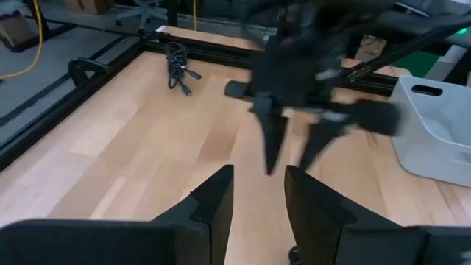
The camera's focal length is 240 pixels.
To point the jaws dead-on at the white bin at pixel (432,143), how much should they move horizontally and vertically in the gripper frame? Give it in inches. The gripper should go 10.6 inches right and 2.8 inches down.
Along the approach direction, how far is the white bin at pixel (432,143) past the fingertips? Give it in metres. Still 0.220 metres.
